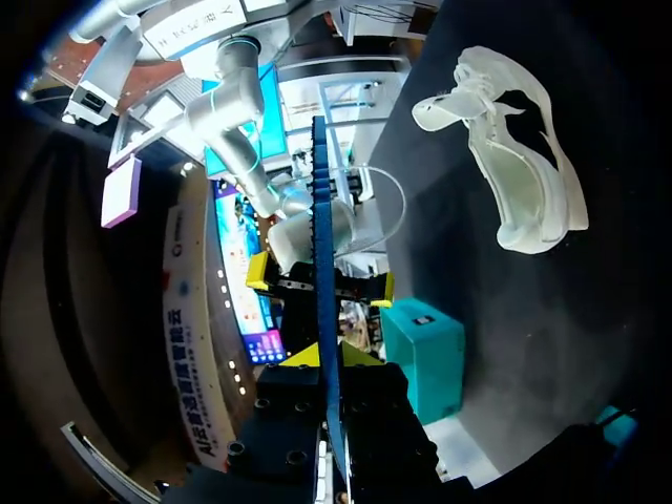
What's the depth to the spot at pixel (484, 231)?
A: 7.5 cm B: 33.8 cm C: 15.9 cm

B

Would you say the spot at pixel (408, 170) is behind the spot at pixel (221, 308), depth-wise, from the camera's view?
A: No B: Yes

A

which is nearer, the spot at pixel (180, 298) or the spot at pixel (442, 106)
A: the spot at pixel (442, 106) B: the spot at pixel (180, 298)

A

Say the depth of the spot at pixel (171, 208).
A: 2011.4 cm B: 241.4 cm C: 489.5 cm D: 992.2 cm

C

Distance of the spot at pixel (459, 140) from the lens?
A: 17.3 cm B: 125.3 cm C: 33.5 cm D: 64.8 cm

C

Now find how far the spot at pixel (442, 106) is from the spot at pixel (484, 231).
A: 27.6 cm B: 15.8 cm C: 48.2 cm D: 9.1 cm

A

